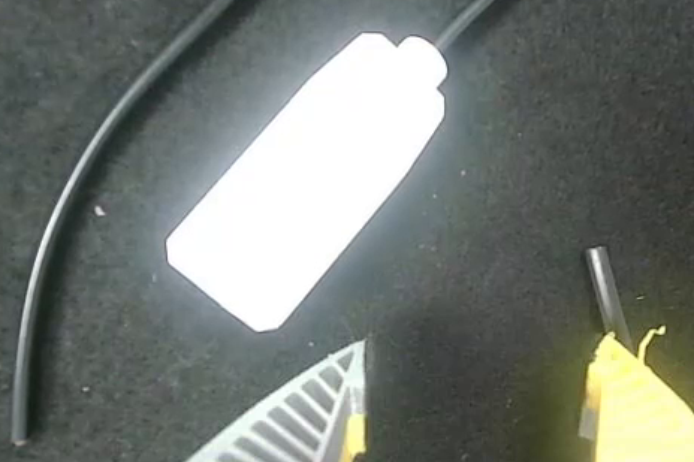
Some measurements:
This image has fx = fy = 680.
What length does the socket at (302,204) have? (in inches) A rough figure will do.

Approx. 2 inches

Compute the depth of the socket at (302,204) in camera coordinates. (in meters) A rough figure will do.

Approx. 0.10 meters

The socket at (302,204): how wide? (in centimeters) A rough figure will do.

Approx. 2 centimeters

